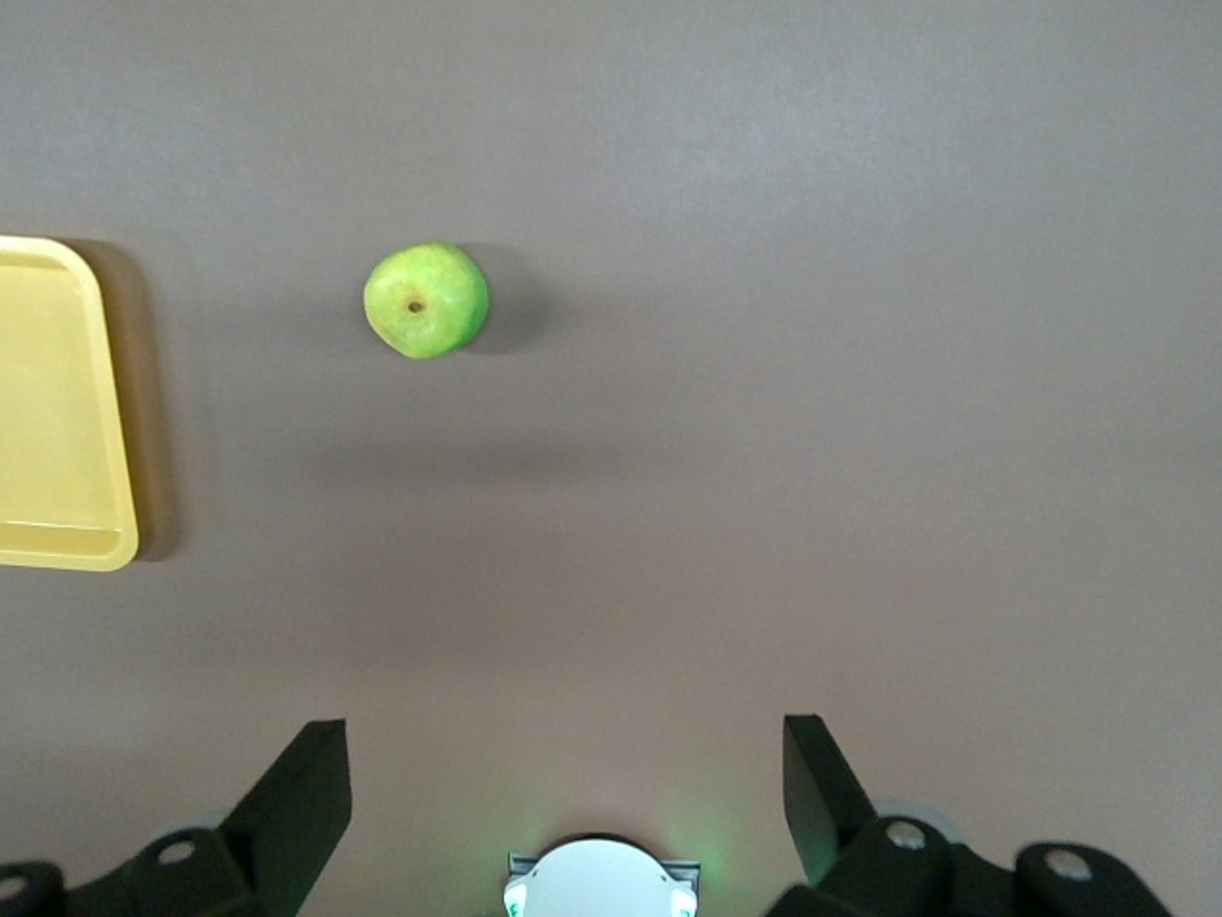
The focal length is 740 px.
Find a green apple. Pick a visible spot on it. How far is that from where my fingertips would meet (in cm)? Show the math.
Where the fingertips would meet: at (566, 730), depth ≈ 16.4 cm
Green apple: at (426, 295), depth ≈ 48.3 cm
Forward = object depth - fingertip depth = 48.3 - 16.4 = 31.9 cm
Right of the fingertips ≈ -11.3 cm
Down from the fingertips ≈ -16.9 cm
Distance = √(forward² + right² + down²) = √(31.9² + (-11.3)² + (-16.9)²) = 37.8 cm
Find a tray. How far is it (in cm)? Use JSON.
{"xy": [65, 486], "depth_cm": 60.9}
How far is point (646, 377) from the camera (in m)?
0.56
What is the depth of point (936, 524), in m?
0.59
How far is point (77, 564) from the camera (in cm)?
60.4
